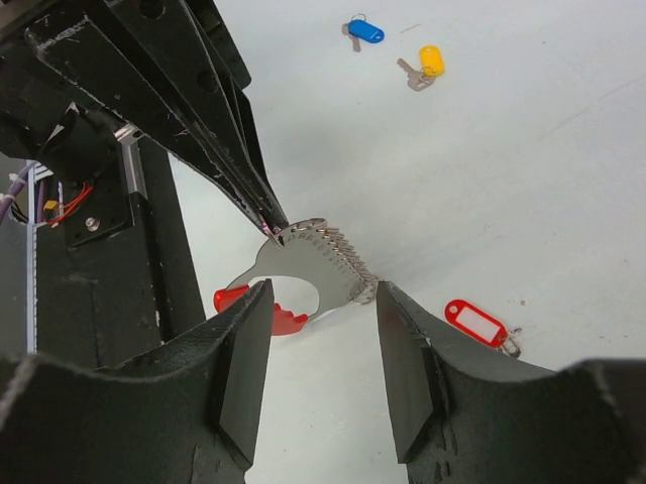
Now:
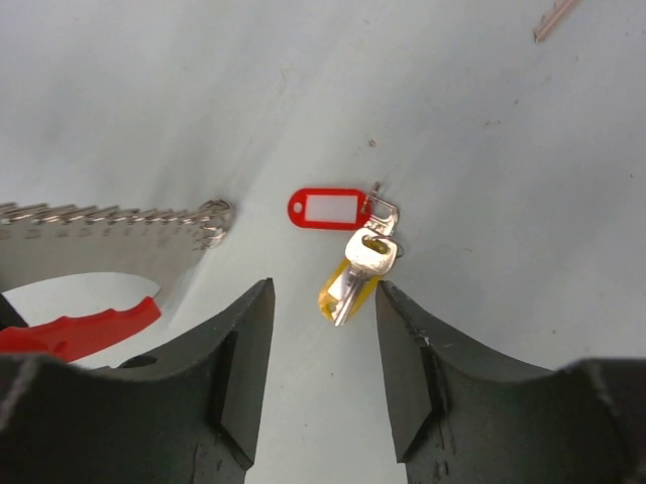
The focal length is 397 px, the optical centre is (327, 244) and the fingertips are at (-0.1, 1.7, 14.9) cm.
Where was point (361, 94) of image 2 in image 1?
[531, 270]
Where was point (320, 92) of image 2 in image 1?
[504, 252]
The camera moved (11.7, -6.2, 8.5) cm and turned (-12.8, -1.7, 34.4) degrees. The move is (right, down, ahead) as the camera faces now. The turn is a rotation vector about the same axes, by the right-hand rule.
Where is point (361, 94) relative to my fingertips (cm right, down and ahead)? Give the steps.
Match in image 1: (531, 270)
Lens distortion: small
With the camera's turn undone = (531, 270) rotated by (12.8, 1.7, -34.4) degrees = (506, 54)
Disparity in x = 506 − 361 = 145 px
Pixels from centre = 506 − 327 = 179 px
Depth = (focal length × move right − pixels from centre × move ahead) / disparity = (397 × 11.7 − 179 × 8.5) / 145 = (4644.9 − 1521.5) / 145 = 3123.4 / 145 = 21.5 cm
Right of the camera = (x − centre x) × depth / focal length = (361 − 327) × 21.5 / 397 = 1.8 cm
Down from the camera = (y − centre y) × depth / focal length = (94 − 244) × 21.5 / 397 = -8.1 cm
From the fingertips = (right, down, depth) − fingertips = (1.8, -8.1, 21.5) − (-0.1, 1.7, 14.9) = (1.9, -9.8, 6.6) cm
Between the fingers? no
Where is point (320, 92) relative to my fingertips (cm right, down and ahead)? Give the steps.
Match in image 1: (504, 252)
Lens distortion: small
With the camera's turn undone = (504, 252) rotated by (12.8, 1.7, -34.4) degrees = (472, 54)
Disparity in x = 472 − 320 = 152 px
Pixels from centre = 472 − 327 = 145 px
Depth = (focal length × move right − pixels from centre × move ahead) / disparity = (397 × 11.7 − 145 × 8.5) / 152 = (4644.9 − 1232.5) / 152 = 3412.4 / 152 = 22.4 cm
Right of the camera = (x − centre x) × depth / focal length = (320 − 327) × 22.4 / 397 = -0.4 cm
Down from the camera = (y − centre y) × depth / focal length = (92 − 244) × 22.4 / 397 = -8.6 cm
From the fingertips = (right, down, depth) − fingertips = (-0.4, -8.6, 22.4) − (-0.1, 1.7, 14.9) = (-0.3, -10.3, 7.5) cm
Between the fingers? no
